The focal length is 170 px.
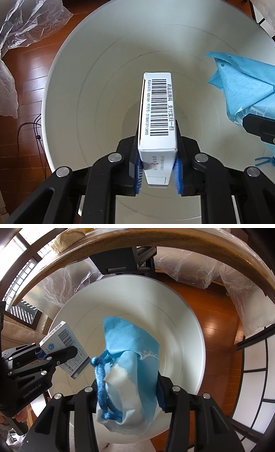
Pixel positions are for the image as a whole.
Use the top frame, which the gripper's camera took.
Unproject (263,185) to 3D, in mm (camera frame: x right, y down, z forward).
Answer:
(51, 34, 52)

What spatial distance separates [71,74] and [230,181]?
0.15 meters

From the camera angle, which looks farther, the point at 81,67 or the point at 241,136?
the point at 241,136

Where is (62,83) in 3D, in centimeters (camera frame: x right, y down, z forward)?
(-6.7, -2.2, 13.7)

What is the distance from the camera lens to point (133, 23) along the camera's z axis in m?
0.17

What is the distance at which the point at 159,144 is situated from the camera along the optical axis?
0.237 ft

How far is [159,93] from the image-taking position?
89 mm

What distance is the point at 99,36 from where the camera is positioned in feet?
0.52

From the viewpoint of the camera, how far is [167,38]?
0.20 m

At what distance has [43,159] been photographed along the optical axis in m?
0.79

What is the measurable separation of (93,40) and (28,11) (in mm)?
441

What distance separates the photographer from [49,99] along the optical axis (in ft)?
0.40

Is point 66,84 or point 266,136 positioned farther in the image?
point 66,84

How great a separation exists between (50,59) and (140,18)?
0.89m

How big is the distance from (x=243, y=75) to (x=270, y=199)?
104 millimetres

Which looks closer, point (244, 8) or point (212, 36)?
point (212, 36)

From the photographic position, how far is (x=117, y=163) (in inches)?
3.04

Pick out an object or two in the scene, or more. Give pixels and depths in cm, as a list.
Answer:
- white round trash bin [93,82]: 18.8 cm
- pouch [263,93]: 10.5 cm
- small white medicine box [157,115]: 8.1 cm
